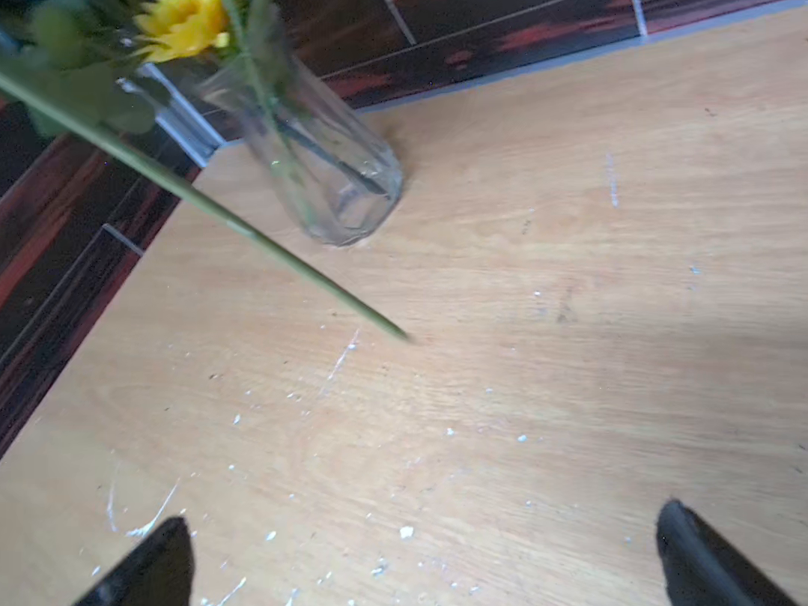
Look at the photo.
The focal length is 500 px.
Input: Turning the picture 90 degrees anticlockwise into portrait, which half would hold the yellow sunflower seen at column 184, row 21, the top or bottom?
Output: bottom
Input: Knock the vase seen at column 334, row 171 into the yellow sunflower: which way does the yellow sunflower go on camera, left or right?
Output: left
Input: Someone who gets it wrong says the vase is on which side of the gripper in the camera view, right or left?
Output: right
